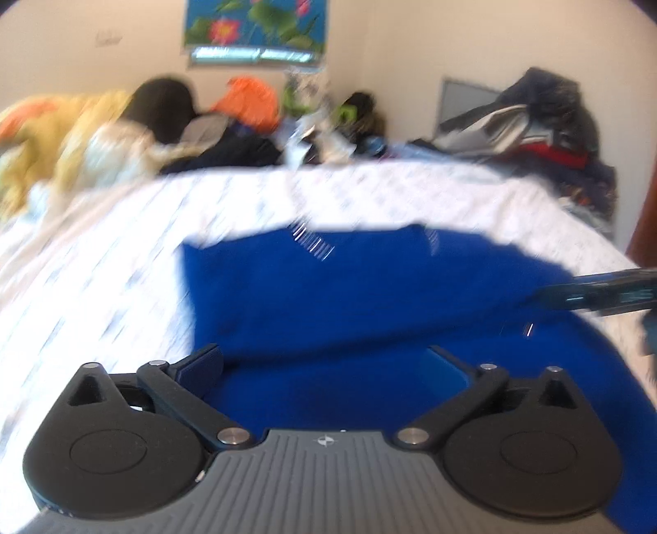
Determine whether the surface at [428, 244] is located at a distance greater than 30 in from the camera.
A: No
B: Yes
A
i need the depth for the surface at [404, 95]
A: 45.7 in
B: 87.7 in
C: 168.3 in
B
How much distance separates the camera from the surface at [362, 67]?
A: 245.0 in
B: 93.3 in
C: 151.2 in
B
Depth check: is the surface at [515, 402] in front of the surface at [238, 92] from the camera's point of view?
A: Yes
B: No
A
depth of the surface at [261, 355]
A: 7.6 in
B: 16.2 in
A
